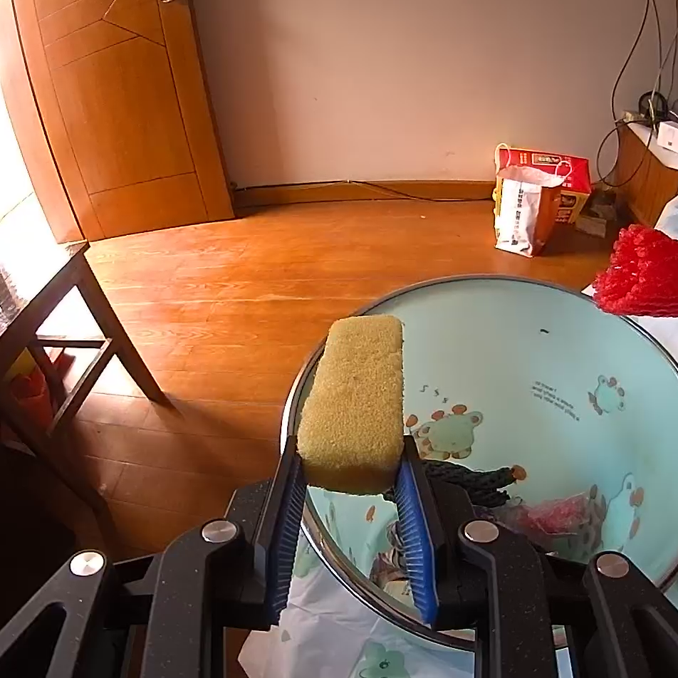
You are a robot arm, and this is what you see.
1. How wide must the gripper open to fit around the yellow sponge? Give it in mm. Tell me briefly.
Probably around 28 mm.
2. Need depth of the yellow sponge from the camera. Give it in mm. Tell me briefly.
114 mm from the camera.
3. the depth at the round pale-blue cartoon-printed bin? Give it in mm. Tell me briefly.
Looks like 308 mm.
4. Compute the norm of the vector from the round pale-blue cartoon-printed bin near (x=519, y=376) to the yellow sponge near (x=349, y=437). Give it in mm. Tell me briefly.
Around 231 mm.
